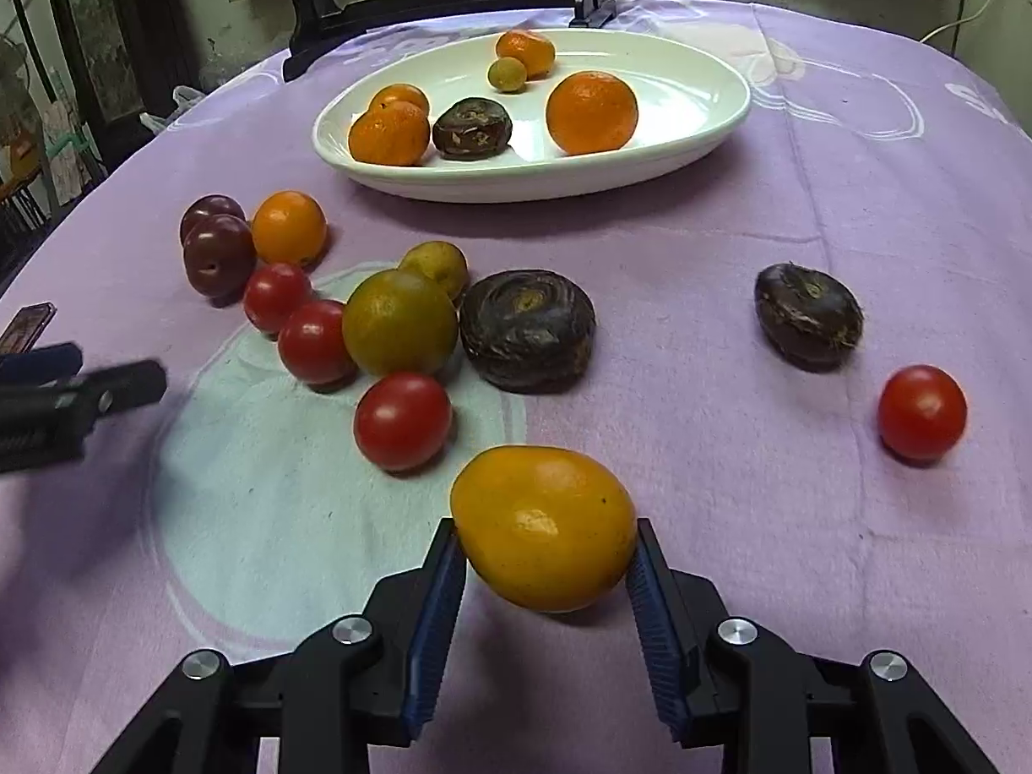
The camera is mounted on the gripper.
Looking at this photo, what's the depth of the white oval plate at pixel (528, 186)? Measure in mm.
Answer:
Roughly 196 mm.
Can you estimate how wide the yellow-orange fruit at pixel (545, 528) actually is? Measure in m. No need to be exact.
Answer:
0.04 m or so.
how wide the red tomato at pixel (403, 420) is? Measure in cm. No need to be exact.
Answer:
I'd say 3 cm.
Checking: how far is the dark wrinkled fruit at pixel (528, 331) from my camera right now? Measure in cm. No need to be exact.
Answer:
16 cm.
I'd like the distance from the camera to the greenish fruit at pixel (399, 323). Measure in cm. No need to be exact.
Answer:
15 cm, roughly.
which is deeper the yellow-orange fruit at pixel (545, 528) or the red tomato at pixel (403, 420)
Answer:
I'd go with the red tomato.
